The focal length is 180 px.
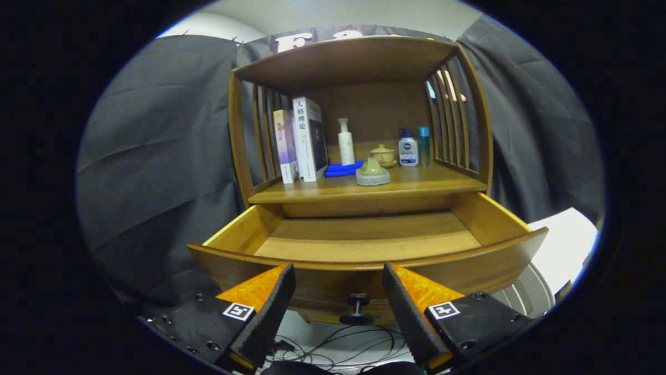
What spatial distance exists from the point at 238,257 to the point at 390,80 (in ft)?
2.388

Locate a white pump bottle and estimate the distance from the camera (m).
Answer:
(345, 142), 0.557 m

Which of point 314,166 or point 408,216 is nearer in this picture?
point 408,216

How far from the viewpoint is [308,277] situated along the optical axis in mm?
155

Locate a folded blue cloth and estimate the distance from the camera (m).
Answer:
(341, 168), 0.519 m

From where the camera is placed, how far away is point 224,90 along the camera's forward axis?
824 mm

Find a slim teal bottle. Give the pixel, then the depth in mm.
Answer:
(424, 145), 498 mm

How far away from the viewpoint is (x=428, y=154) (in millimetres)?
503

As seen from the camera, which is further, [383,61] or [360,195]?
[383,61]

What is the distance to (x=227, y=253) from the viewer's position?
17.8 cm

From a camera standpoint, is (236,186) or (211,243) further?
(236,186)

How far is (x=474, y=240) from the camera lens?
27.6 centimetres

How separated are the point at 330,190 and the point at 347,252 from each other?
0.149 m

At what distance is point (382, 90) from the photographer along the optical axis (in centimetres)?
56.8

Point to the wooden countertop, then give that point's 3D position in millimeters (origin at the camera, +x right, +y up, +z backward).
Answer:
[426, 182], at (191, 14, -340)

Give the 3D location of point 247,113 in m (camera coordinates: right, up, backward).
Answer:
(-0.474, 0.467, -0.841)

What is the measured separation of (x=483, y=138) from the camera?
0.252 meters

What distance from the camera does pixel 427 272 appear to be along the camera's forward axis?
0.133 meters

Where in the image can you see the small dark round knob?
(356, 309)

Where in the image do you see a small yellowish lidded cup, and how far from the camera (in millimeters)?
[383, 154], 523 millimeters

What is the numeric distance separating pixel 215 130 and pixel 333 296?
1024 mm

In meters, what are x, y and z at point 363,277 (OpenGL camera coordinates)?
(0.027, -0.093, -0.143)

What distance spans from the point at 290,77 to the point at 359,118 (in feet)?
0.979
